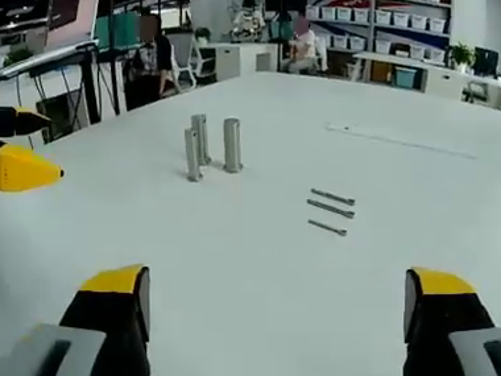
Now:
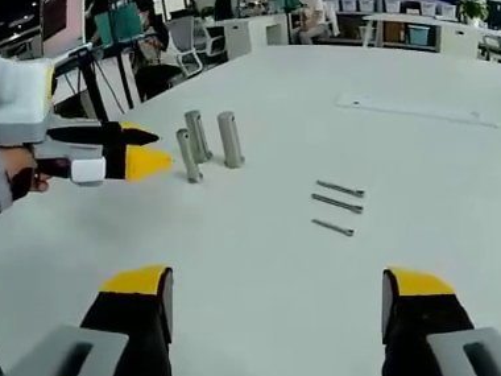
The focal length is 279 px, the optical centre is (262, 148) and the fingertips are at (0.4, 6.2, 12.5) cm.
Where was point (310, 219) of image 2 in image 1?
[306, 220]
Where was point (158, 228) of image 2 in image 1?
[157, 219]
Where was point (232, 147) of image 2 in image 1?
[233, 152]
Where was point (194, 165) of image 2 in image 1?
[196, 165]
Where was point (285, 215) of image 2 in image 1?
[282, 215]
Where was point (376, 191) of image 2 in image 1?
[365, 203]
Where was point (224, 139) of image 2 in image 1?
[227, 144]
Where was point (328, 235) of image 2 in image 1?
[322, 235]
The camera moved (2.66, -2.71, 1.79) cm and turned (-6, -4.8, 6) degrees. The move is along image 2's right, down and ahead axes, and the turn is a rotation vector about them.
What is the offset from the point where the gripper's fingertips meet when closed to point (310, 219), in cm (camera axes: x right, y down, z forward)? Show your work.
Same point in image 1: (306, 220)
Lens distortion: small
With the camera's turn undone = (306, 220) rotated by (6, 4.8, -6) degrees = (335, 184)
Parallax in y = 184 − 219 = -35 px
Pixels from centre = 184 − 148 = 36 px
Depth = (focal length × move down − pixels from centre × move ahead) ÷ parallax = (279 × (-2.71) − 36 × 1.79) ÷ (-35) = (-756.09 − 64.44) ÷ (-35) = -820.53 ÷ (-35) = 23.4 cm
Right of the camera ≈ 4.2 cm
Down from the camera ≈ 6.2 cm
Offset = (right, down, depth) − fingertips = (4.2, 6.2, 23.4) − (0.4, 6.2, 12.5) = (3.8, 0.0, 10.9) cm
Would closing now pinch that exact spot? no
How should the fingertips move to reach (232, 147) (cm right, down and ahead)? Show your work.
Same point in image 1: (233, 152)
Lens distortion: small
With the camera's turn undone = (233, 152) rotated by (6, 4.8, -6) degrees = (255, 125)
Parallax in x = 255 − 232 = 23 px
Pixels from centre = 255 − 262 = -7 px
Depth = (focal length × move right − pixels from centre × move ahead) ÷ parallax = (279 × 2.66 − (-7) × 1.79) ÷ 23 = (742.14 − (-12.53)) ÷ 23 = 754.67 ÷ 23 = 32.8 cm
Right of the camera = (x − centre x) × depth ÷ focal length = (232 − 262) × 32.8 ÷ 279 = -3.5 cm
Down from the camera = (y − centre y) × depth ÷ focal length = (147 − 148) × 32.8 ÷ 279 = -0.1 cm
Offset = (right, down, depth) − fingertips = (-3.5, -0.1, 32.8) − (0.4, 6.2, 12.5) = (-3.9, -6.3, 20.3) cm
Would closing now pinch that exact spot? no
